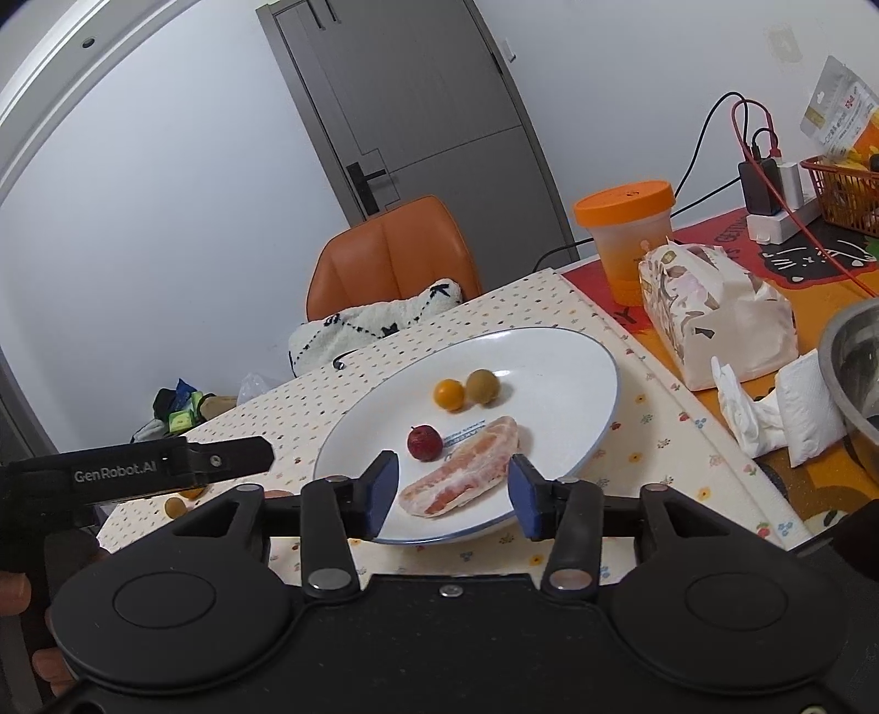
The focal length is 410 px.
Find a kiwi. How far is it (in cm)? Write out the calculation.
Pixel: (482, 385)
Endpoints: (482, 369), (482, 405)
Apparent span = 405 - 369 = 36 px
Actual span ~ 2.5 cm
Distance from the camera = focal length * actual span / apparent span = 410 * 2.5 / 36 = 28.5 cm
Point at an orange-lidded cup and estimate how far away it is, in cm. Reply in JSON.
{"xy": [627, 241], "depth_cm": 32.0}
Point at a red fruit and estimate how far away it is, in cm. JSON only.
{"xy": [424, 442], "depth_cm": 26.1}
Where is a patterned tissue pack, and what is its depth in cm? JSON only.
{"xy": [708, 313], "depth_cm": 19.9}
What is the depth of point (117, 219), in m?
1.371
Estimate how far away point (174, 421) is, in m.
1.558
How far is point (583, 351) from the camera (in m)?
0.253
